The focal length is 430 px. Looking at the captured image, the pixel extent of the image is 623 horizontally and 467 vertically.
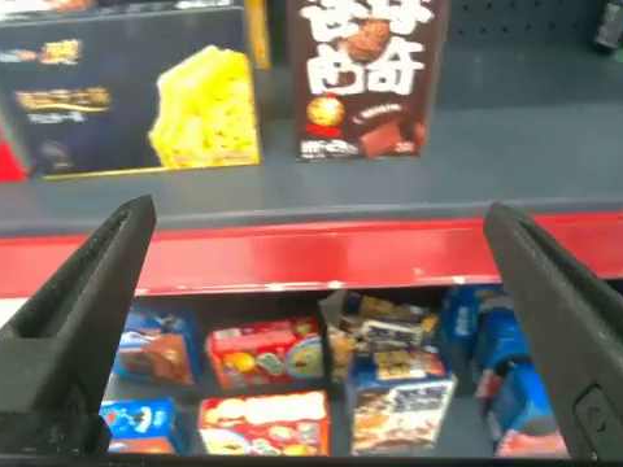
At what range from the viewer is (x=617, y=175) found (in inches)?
11.61

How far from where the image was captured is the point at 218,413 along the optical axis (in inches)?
19.97

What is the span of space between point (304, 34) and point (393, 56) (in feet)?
0.185

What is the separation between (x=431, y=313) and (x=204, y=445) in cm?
34.7

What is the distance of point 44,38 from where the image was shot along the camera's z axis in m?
0.243

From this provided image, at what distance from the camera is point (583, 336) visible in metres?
0.084

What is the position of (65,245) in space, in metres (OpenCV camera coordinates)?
(-0.158, 0.008, 0.263)

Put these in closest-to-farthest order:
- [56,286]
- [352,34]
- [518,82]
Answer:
[56,286] < [352,34] < [518,82]

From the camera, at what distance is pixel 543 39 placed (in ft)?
1.615

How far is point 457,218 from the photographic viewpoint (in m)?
0.272

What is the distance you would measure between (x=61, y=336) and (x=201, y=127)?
23.3 cm

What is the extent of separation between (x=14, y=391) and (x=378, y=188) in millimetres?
247

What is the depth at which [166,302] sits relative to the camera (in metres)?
0.629

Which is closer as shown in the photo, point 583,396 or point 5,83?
point 583,396

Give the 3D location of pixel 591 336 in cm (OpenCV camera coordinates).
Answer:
(5.2, 1.9, 8.2)

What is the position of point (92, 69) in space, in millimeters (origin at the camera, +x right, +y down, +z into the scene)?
(-136, -102, 256)

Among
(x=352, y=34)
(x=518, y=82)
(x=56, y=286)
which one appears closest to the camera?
(x=56, y=286)

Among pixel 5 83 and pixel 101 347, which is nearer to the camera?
pixel 101 347

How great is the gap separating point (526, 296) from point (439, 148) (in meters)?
0.237

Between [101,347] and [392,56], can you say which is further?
[392,56]

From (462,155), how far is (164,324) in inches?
18.54

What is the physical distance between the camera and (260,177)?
0.981 feet

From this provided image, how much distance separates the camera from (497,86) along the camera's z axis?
410 mm
